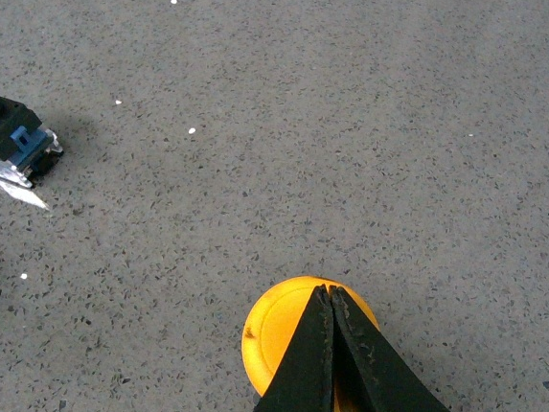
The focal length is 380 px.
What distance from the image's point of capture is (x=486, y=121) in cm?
24.3

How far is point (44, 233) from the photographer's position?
0.671 feet

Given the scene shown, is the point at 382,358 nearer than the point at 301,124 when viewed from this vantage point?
Yes

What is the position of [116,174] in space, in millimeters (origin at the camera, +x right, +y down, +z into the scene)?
(-92, -18, 224)

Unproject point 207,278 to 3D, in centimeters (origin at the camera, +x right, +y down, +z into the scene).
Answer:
(-3.3, 3.6, 19.0)

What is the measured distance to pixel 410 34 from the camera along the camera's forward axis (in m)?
0.29

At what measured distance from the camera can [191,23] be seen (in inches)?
11.74

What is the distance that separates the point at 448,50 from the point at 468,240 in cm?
15.7

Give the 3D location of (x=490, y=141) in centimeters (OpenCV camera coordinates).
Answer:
(13.5, -4.0, 23.4)

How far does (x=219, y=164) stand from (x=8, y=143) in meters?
0.11

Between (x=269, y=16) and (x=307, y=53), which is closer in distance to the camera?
(x=307, y=53)

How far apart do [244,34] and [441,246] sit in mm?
209

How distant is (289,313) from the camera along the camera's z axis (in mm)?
103

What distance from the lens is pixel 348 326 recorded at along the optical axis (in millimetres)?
80

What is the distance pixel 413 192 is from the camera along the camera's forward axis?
0.707 ft

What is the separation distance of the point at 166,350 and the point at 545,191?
223 millimetres

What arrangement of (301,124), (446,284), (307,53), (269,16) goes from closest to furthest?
(446,284) → (301,124) → (307,53) → (269,16)

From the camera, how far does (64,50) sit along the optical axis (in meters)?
0.28

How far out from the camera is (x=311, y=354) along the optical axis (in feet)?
0.24

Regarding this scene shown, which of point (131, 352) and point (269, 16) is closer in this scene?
point (131, 352)

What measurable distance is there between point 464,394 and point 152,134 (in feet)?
0.71

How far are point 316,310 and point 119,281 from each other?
0.448 ft

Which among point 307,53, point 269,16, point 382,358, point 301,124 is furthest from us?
point 269,16
